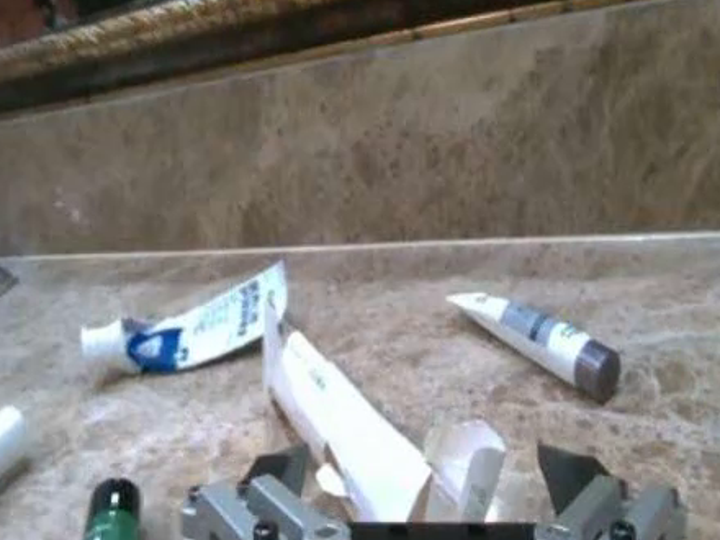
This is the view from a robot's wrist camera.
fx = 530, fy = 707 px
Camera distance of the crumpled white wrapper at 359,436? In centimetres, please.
24.4 centimetres.
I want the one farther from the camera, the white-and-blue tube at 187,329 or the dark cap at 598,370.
The white-and-blue tube.
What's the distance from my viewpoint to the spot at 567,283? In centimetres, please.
35.7 centimetres.
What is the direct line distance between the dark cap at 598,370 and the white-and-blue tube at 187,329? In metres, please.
0.291 metres.
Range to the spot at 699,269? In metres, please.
0.331 metres.
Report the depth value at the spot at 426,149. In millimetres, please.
424 millimetres.
